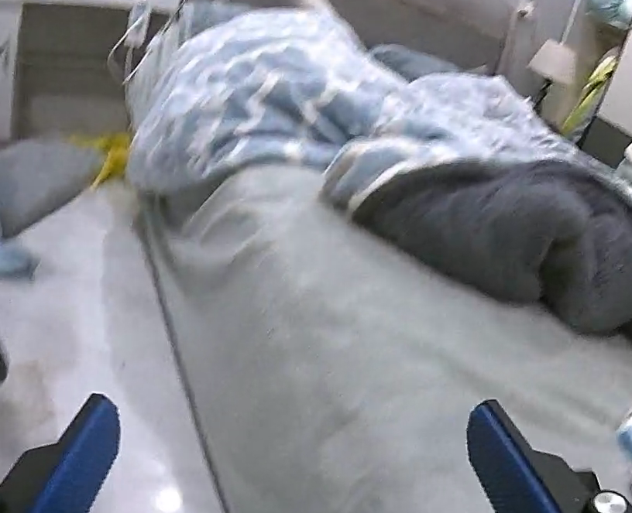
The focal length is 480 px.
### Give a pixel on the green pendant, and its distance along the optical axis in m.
no green pendant visible

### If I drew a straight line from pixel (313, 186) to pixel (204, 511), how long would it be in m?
0.501 meters

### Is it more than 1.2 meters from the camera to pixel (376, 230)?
no

